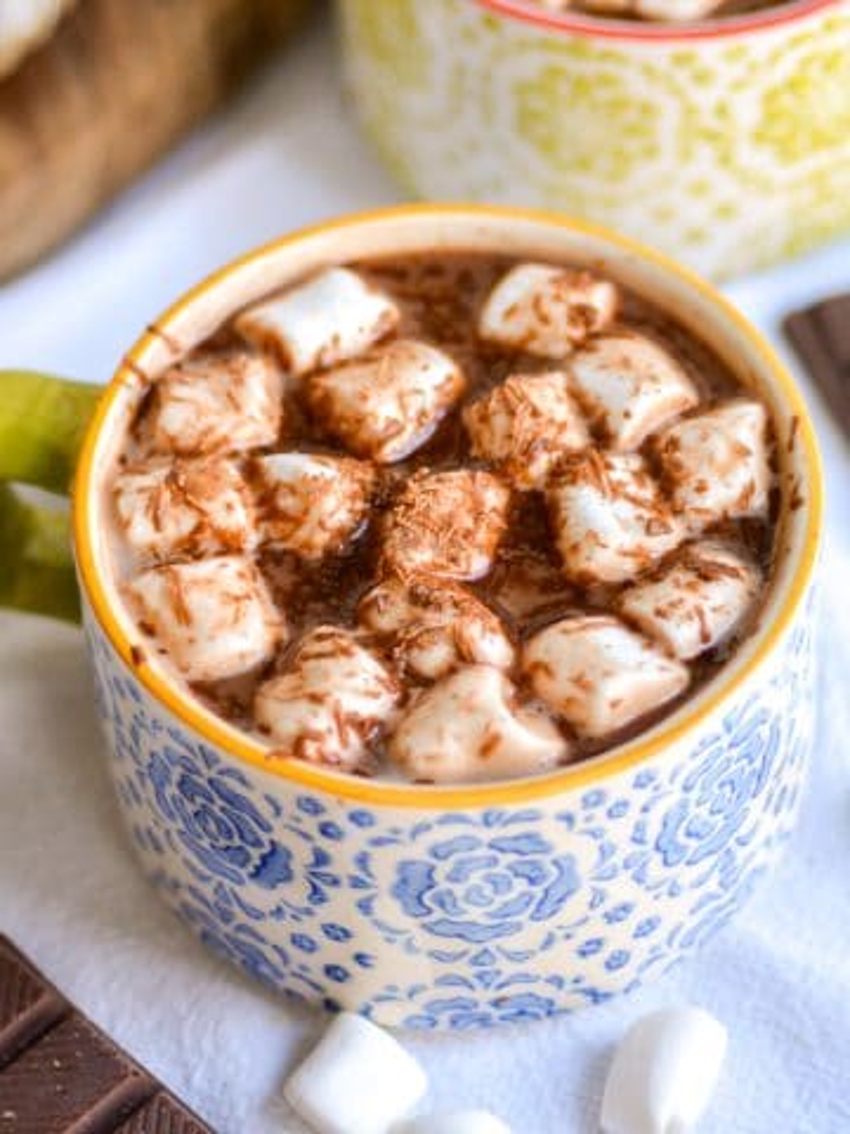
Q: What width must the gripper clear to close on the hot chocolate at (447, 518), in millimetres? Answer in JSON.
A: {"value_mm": 88}
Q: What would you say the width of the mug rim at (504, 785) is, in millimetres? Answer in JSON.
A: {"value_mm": 92}
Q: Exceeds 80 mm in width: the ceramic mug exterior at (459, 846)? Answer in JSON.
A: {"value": true}
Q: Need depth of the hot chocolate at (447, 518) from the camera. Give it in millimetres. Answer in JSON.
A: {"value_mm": 396}
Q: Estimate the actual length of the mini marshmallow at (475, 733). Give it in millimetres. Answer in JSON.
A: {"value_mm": 22}
